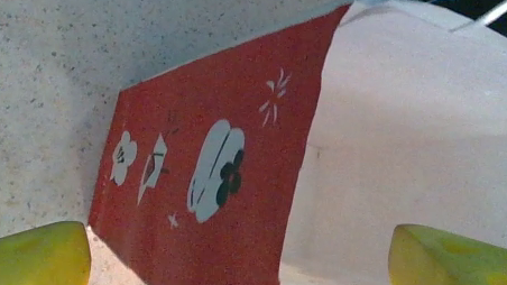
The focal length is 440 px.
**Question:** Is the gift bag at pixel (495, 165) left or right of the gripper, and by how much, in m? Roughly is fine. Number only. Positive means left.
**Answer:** -0.16

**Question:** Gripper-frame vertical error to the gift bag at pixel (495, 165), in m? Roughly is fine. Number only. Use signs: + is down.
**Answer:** 0.10

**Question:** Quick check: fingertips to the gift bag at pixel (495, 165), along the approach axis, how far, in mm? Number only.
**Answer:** 160

